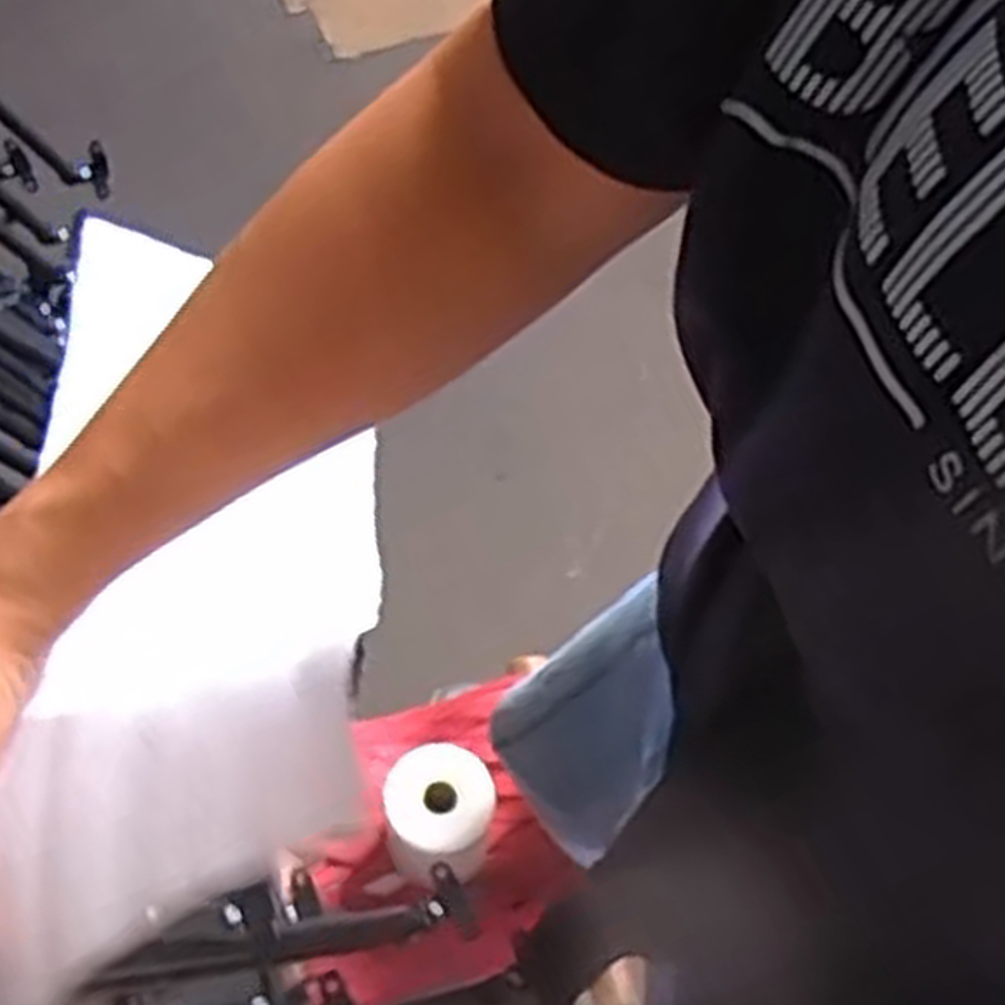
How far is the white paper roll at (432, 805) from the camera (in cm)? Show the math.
Opposite edges: (428, 743), (428, 885)
Actual size ≈ 10.6 cm
Apparent size = 885 − 743 = 142 px
Focal length ≈ 1350 px
Depth = focal length × actual size / apparent size = 1350 × 10.6 / 142 = 100.8 cm
